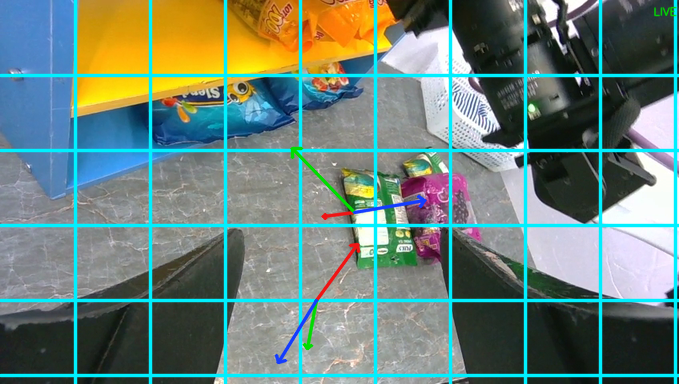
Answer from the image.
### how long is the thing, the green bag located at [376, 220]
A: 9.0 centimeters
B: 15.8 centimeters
B

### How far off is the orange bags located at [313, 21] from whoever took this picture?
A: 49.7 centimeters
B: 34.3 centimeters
B

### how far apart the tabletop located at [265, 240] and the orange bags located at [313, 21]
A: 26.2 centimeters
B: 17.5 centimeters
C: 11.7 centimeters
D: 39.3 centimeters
A

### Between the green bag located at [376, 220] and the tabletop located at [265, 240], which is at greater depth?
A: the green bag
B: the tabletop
A

